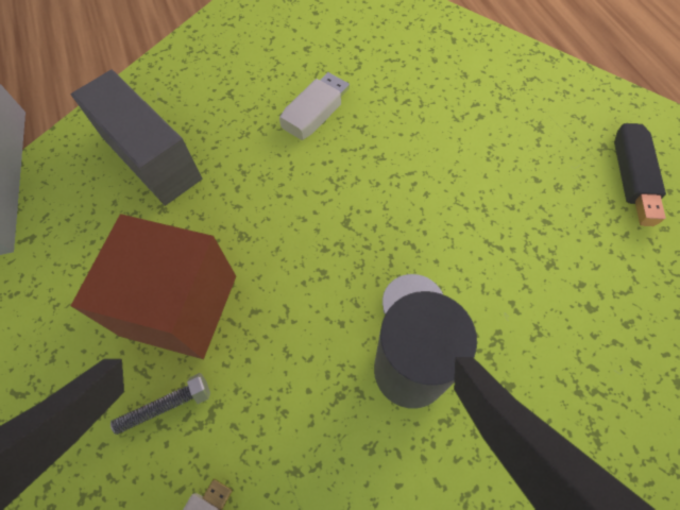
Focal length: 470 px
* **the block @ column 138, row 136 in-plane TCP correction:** Left by 7 cm, up by 7 cm.
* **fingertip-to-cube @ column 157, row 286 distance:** 7 cm.
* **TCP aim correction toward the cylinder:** Right by 4 cm, up by 0 cm.
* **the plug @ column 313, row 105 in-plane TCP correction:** Right by 0 cm, up by 9 cm.
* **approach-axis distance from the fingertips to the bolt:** 5 cm.
